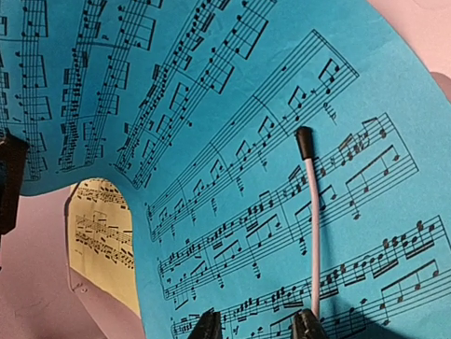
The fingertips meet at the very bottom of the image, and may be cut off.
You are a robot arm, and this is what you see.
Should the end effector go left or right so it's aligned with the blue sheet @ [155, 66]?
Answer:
left
